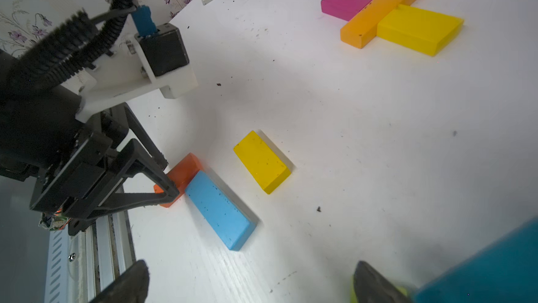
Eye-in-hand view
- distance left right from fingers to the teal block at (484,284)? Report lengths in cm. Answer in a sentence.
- In the left-right direction, the teal block at (484,284) is displaced from the claw by 12.8 cm right.
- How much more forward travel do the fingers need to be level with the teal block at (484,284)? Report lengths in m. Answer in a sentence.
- In the gripper's forward direction, the gap from the tips to the teal block at (484,284) measures 0.008 m.
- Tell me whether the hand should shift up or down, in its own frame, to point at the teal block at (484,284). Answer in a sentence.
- To aim directly at the teal block at (484,284), the end effector must shift, in its own frame, down.
